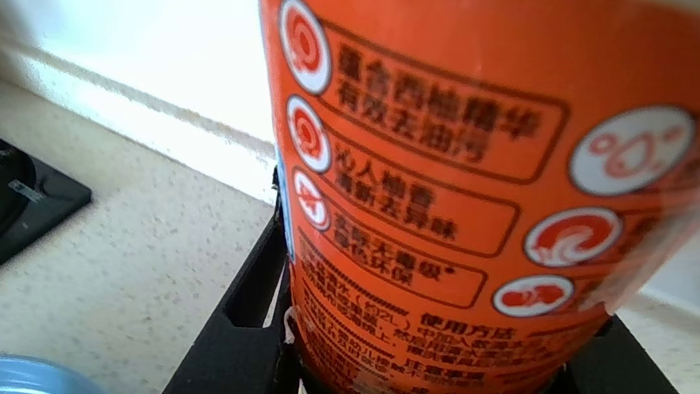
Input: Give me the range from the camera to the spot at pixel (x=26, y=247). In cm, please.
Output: 28 centimeters
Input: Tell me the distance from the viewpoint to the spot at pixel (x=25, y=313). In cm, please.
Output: 25 centimeters
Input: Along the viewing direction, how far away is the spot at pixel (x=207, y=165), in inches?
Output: 13 inches
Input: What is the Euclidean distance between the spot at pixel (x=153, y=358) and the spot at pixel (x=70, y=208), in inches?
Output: 6 inches
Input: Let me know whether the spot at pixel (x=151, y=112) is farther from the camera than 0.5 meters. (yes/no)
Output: no
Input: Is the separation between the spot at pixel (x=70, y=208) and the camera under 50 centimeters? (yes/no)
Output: yes
